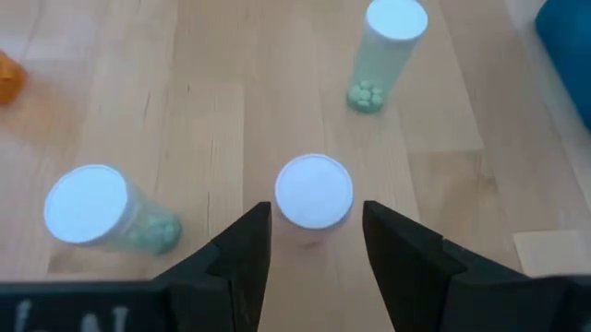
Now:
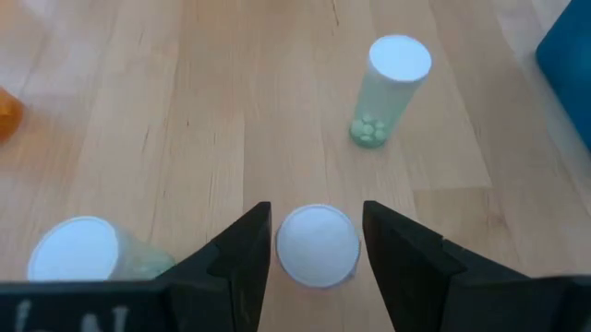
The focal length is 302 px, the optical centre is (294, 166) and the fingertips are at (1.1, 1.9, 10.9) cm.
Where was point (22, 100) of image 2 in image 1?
[23, 65]
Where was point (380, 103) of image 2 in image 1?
[378, 66]
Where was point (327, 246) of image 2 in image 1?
[322, 193]
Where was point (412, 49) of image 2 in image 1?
[408, 5]
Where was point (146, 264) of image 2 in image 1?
[153, 215]
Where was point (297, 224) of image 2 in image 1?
[294, 172]
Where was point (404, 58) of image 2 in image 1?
[401, 15]
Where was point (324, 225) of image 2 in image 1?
[320, 174]
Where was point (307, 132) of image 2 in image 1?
[305, 98]
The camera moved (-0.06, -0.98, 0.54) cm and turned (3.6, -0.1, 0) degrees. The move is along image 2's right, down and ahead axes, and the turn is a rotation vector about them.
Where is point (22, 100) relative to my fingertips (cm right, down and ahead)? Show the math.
Same point in image 1: (23, 65)
Lens distortion: small
Corrected for the turn = (23, 65) rotated by (-3.6, 0.1, 0) degrees = (29, 86)
Shift in y = 86 − 100 = -14 px
Pixels from centre = 86 − 166 = -80 px
Depth = (focal length × move down − pixels from centre × move ahead) ÷ shift = (302 × (-0.98) − (-80) × 0.54) ÷ (-14) = (-295.96 − (-43.2)) ÷ (-14) = -252.76 ÷ (-14) = 18.1 cm
Right of the camera ≈ -16.6 cm
Down from the camera ≈ -4.0 cm
Offset = (right, down, depth) − fingertips = (-16.6, -4.0, 18.1) − (1.1, 1.9, 10.9) = (-17.7, -5.9, 7.2) cm
Between the fingers? no
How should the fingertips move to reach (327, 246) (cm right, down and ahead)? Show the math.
Same point in image 1: (322, 193)
Lens distortion: small
Corrected for the turn = (322, 193) rotated by (-3.6, 0.1, 0) degrees = (323, 212)
Shift in y = 212 − 246 = -34 px
Pixels from centre = 212 − 166 = 46 px
Depth = (focal length × move down − pixels from centre × move ahead) ÷ shift = (302 × (-0.98) − 46 × 0.54) ÷ (-34) = (-295.96 − 24.84) ÷ (-34) = -320.8 ÷ (-34) = 9.4 cm
Right of the camera = (x − centre x) × depth ÷ focal length = (327 − 294) × 9.4 ÷ 302 = 1.0 cm
Down from the camera = (y − centre y) × depth ÷ focal length = (246 − 166) × 9.4 ÷ 302 = 2.5 cm
Offset = (right, down, depth) − fingertips = (1.0, 2.5, 9.4) − (1.1, 1.9, 10.9) = (-0.1, 0.6, -1.5) cm
Between the fingers? yes
